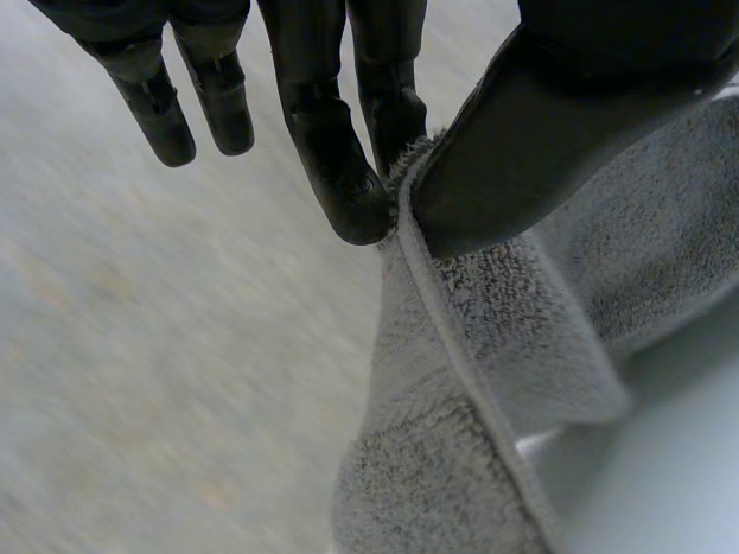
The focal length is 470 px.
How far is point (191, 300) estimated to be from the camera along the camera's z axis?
0.539 m

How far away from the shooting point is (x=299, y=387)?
563mm

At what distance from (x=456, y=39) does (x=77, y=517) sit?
2.622ft

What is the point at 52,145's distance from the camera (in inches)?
20.03

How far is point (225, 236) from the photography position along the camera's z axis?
563 mm

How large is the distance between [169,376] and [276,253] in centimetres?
18.9

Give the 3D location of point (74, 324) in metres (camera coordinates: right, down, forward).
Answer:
(-0.317, 0.051, 0.496)

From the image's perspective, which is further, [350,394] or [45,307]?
[350,394]

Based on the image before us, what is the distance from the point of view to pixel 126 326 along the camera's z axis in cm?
51.2

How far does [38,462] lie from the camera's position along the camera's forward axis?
0.467 meters

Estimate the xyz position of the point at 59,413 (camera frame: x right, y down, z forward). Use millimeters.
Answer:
(-322, 142, 479)

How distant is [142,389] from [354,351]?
9.68 inches

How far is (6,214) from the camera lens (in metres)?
0.489

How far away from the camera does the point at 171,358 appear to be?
52.2 cm

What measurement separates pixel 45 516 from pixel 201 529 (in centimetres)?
15.1

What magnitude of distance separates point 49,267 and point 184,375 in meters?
0.183

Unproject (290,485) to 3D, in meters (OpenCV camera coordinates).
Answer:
(-0.093, 0.245, 0.540)

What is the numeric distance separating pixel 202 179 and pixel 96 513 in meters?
0.381

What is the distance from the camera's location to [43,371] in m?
0.480
